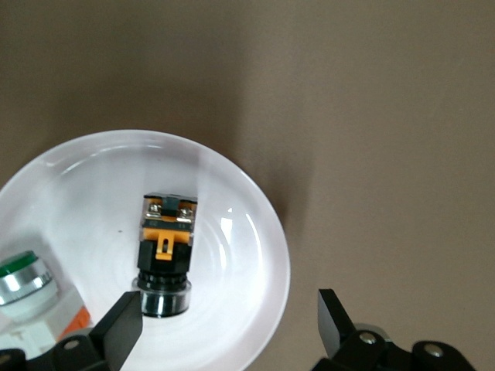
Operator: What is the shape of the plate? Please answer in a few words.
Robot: Round.
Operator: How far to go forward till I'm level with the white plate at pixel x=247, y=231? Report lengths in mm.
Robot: Around 37 mm forward.
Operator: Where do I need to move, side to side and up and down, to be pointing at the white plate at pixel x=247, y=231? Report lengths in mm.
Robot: About 10 mm to the right and 26 mm up.
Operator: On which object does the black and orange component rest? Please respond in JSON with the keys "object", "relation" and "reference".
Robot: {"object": "black and orange component", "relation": "on", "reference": "white plate"}
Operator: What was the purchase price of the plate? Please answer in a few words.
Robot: The photo cannot show its price.
